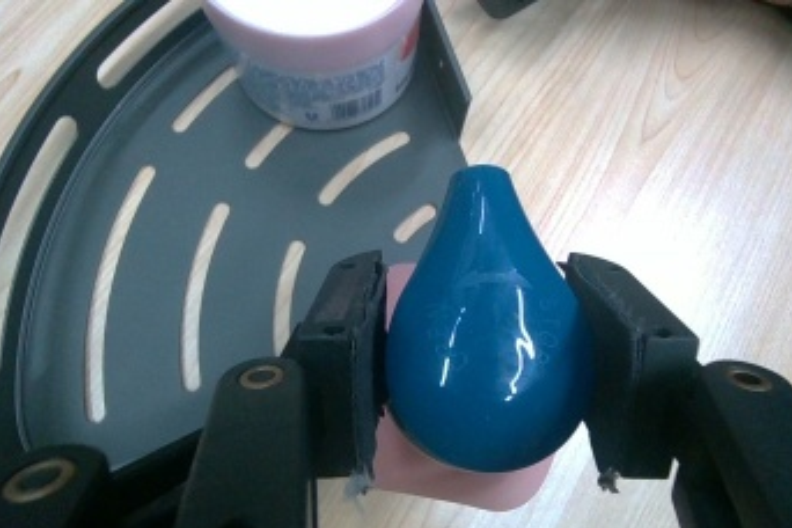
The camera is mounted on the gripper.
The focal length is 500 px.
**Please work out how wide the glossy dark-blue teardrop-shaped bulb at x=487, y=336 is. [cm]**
3.5 cm

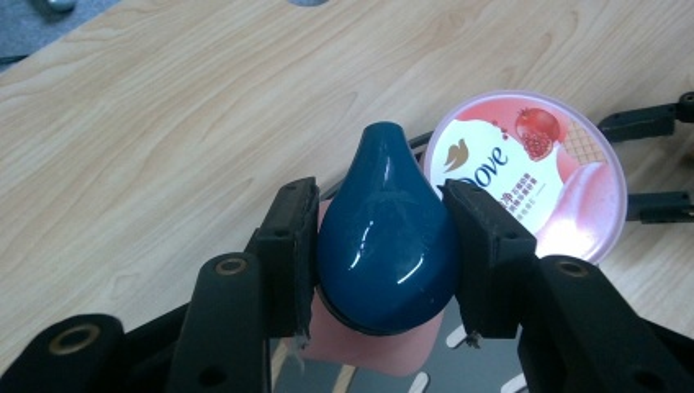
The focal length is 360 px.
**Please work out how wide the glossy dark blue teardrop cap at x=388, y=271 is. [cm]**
3.5 cm

